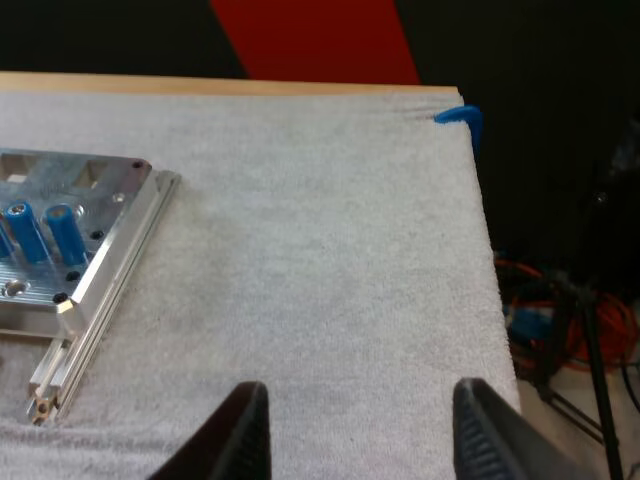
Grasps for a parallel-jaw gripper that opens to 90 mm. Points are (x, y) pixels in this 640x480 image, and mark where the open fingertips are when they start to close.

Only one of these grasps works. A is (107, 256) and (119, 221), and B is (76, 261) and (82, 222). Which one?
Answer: B

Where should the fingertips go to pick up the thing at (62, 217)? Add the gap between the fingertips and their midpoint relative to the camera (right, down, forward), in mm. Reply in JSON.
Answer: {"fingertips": [[66, 269], [76, 217]], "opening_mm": 58, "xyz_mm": [-195, -6, 469]}

